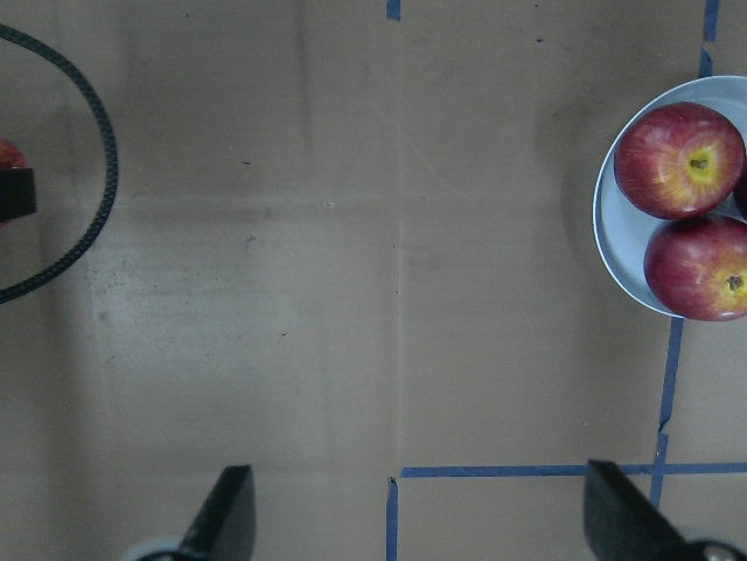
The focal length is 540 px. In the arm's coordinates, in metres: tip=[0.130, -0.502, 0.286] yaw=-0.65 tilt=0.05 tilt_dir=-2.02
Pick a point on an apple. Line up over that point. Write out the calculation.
Apple: pixel (681, 157)
Going straight down, the gripper lands at: (389, 298)
Offset right in the picture ≈ 0.191 m
Offset up in the picture ≈ 0.104 m
Picture right, in the arm's axes = (cos(yaw), sin(yaw)) = (cos(-0.65), sin(-0.65)) = (0.796, -0.605)
Picture up, in the arm's axes = (-sin(yaw), cos(yaw)) = (0.605, 0.796)
Move = offset right × picture right + offset up × picture up = 0.191 × (0.796, -0.605) + 0.104 × (0.605, 0.796) = (0.215, -0.033) m
Target = tip + move = (0.130, -0.502) + (0.215, -0.033) = (0.345, -0.535) m
Distance to move = √(0.215² + (-0.033)²) = 0.218 m
Already lined up (within 0.02 m)? 0.218 ≥ 0.02, so no
